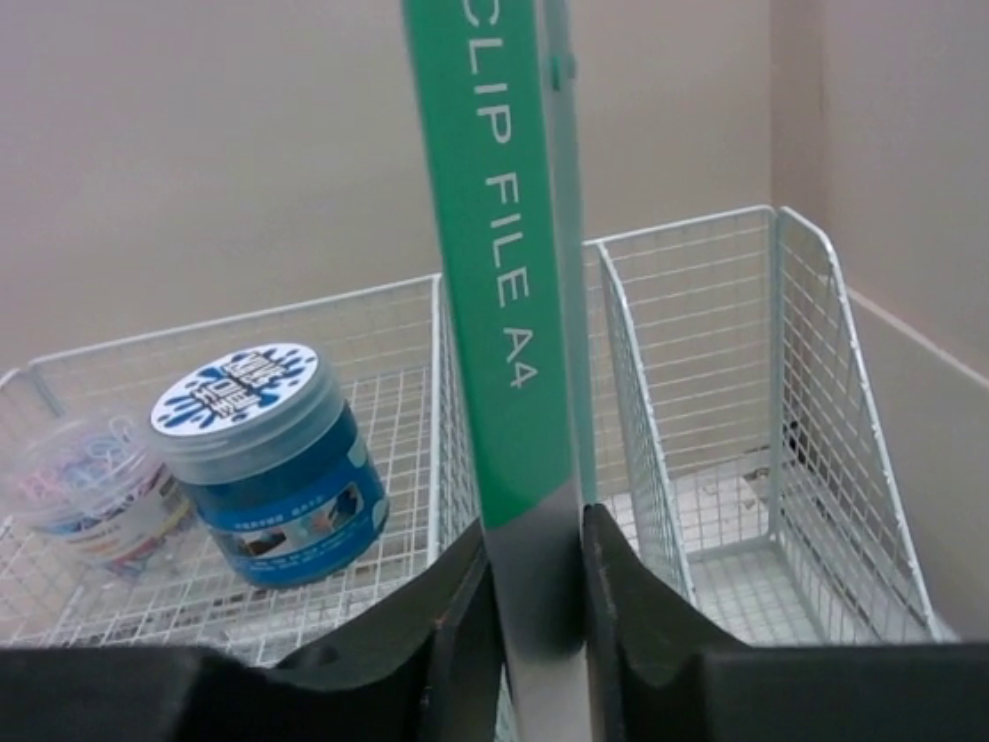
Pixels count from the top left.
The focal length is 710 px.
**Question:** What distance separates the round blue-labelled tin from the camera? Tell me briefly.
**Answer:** Seen from the camera, the round blue-labelled tin lies at a depth of 222 mm.

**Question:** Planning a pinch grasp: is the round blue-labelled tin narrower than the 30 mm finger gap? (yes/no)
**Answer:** no

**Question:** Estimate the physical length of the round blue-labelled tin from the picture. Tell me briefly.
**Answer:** Taking its longest dimension, the round blue-labelled tin measures about 87 mm.

